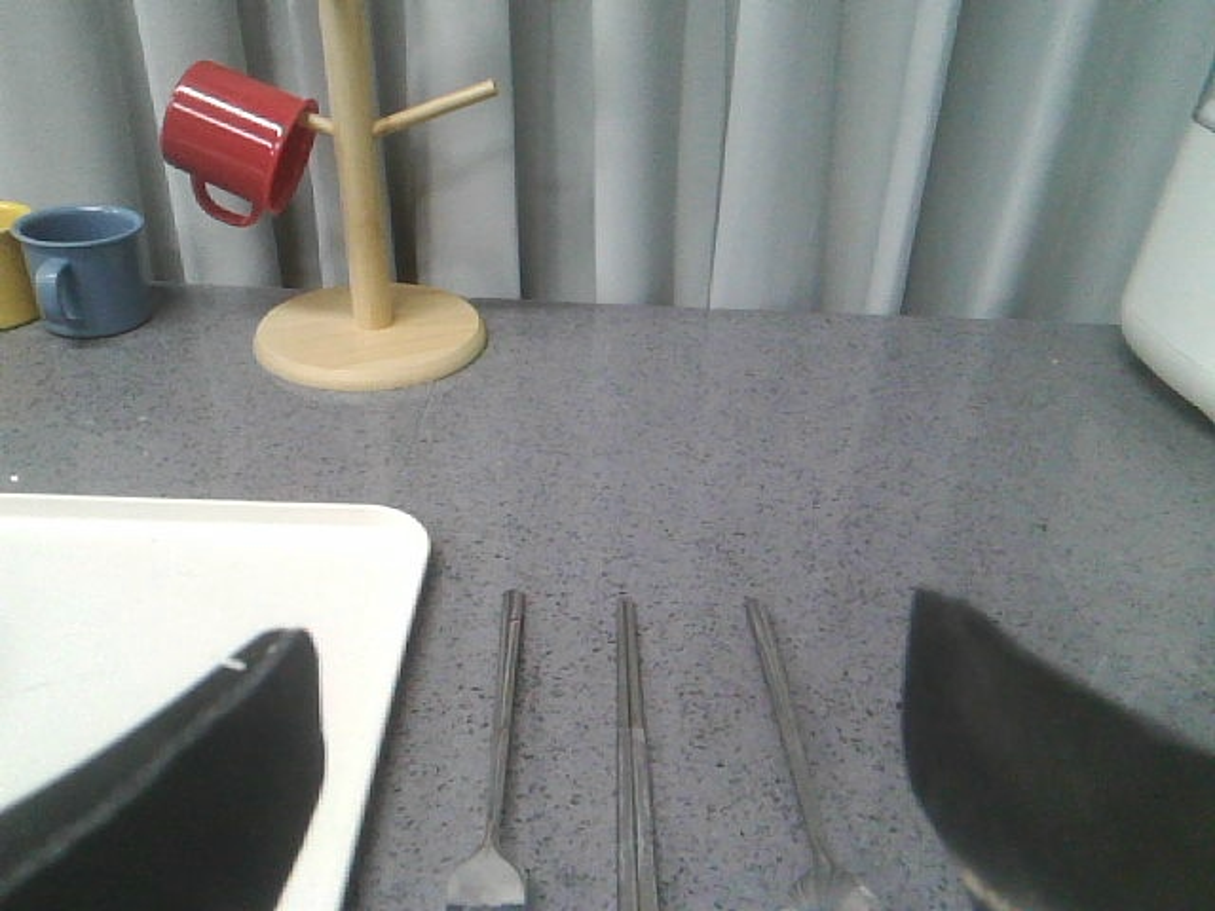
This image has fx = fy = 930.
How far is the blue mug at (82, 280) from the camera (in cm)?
62.9
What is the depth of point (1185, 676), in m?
0.388
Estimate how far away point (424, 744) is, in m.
0.343
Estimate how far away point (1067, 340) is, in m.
0.677
